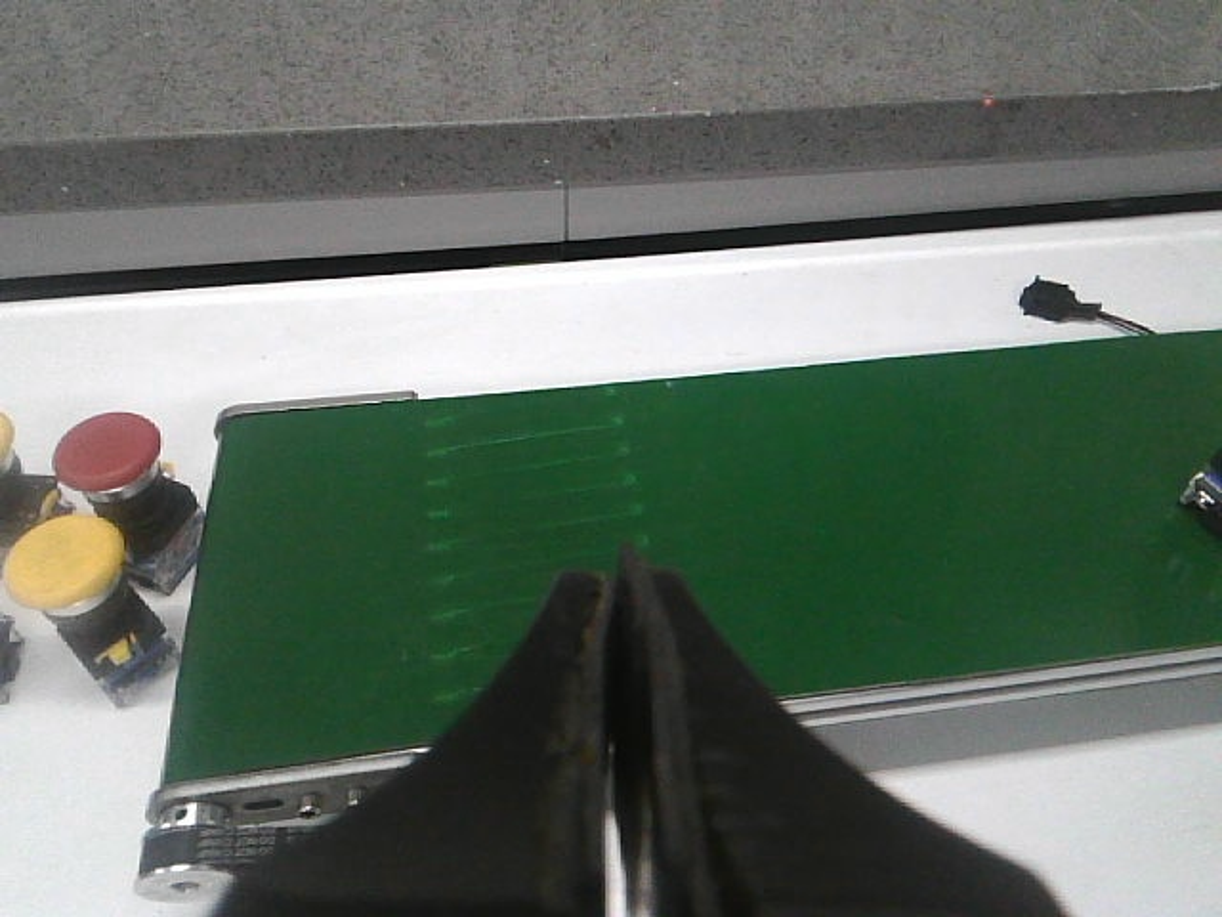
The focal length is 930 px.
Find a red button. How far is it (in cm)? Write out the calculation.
Position in the image: (107, 449)
Endpoints: (56, 451), (159, 451)
Size in pixels = 159 - 56 = 103 px
Real size ≈ 3.7 cm
Depth = focal length * real size / size in pixels = 930 * 3.7 / 103 = 33.4 cm
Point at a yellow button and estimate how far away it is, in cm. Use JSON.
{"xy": [65, 562], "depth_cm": 32.3}
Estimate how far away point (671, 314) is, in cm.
53.4
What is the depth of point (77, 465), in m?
0.353
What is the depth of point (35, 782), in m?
0.345
